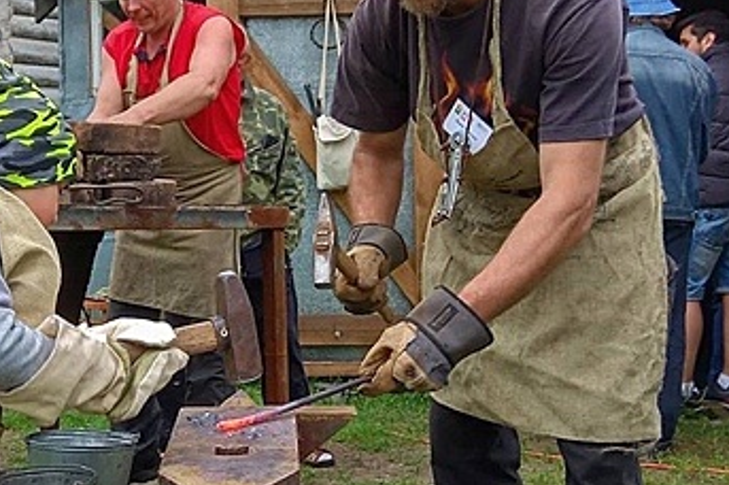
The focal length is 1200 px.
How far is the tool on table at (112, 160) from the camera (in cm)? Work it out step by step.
Edges: (62, 192), (177, 192)
Actual size ≈ 38.0 cm
Size in pixels = 177 - 62 = 115 px
Distance = focal length × actual size / size in pixels = 1200 × 38.0 / 115 = 396.5 cm
